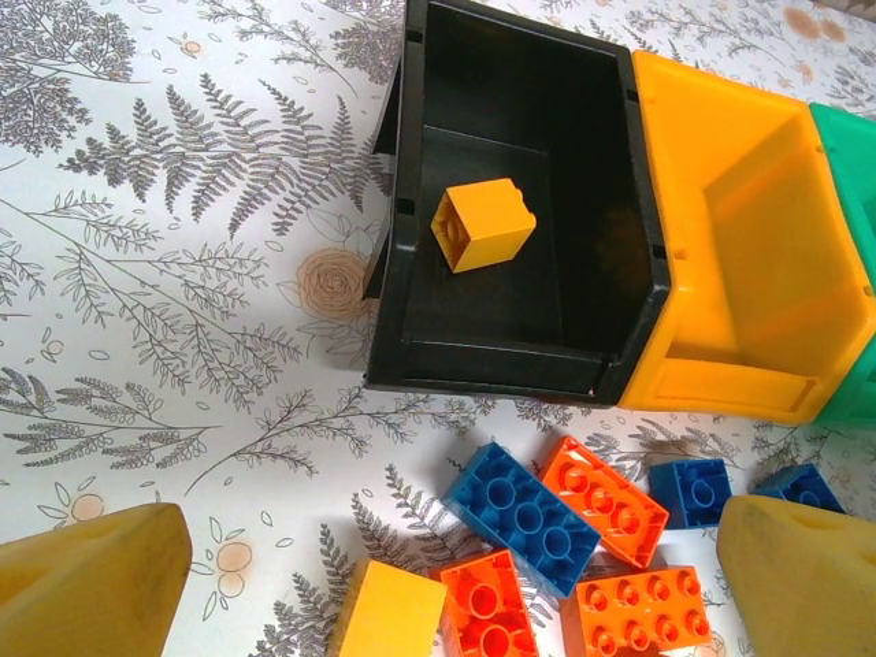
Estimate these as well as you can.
**Which is at a greater distance from the camera, the black bin @ (548, 137) or the red-orange brick @ (485, 613)?
a) the black bin
b) the red-orange brick**
a) the black bin

**What would the long blue brick @ (527, 513) measure tip to tip?
a) 1.5 cm
b) 6.6 cm
c) 3.2 cm**
b) 6.6 cm

**closer to camera: the yellow brick @ (390, 609) or the long blue brick @ (527, 513)?
a) the yellow brick
b) the long blue brick**
a) the yellow brick

